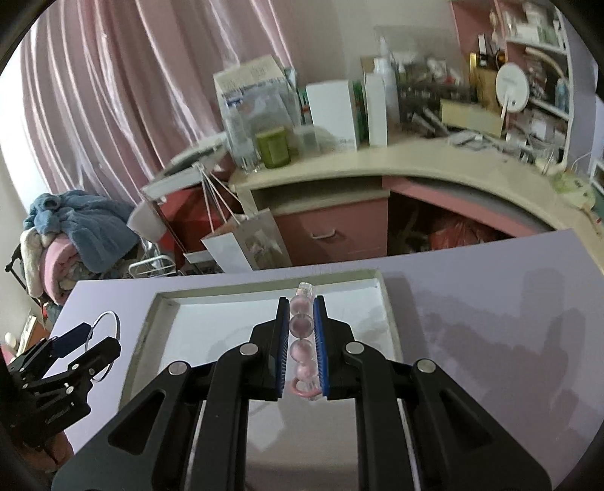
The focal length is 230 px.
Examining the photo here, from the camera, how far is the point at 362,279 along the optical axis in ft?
0.792

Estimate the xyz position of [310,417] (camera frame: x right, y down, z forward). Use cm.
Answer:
(0.7, 14.8, 16.0)

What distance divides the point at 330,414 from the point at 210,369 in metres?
0.145

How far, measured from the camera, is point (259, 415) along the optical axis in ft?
0.550

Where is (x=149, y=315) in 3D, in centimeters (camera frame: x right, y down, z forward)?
(-20.4, 9.4, 25.5)

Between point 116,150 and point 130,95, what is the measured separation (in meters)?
0.265

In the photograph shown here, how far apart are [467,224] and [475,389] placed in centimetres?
67.2

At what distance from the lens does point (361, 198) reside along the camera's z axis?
0.578m

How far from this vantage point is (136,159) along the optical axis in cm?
77.7

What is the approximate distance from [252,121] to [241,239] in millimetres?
299

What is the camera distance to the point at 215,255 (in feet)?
1.916

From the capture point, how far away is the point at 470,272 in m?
0.221

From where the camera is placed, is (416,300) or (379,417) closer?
(379,417)

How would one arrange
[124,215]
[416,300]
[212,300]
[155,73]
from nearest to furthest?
[416,300], [212,300], [155,73], [124,215]

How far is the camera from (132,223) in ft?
1.635

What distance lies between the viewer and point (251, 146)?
0.540m

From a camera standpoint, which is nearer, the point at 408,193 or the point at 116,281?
the point at 116,281
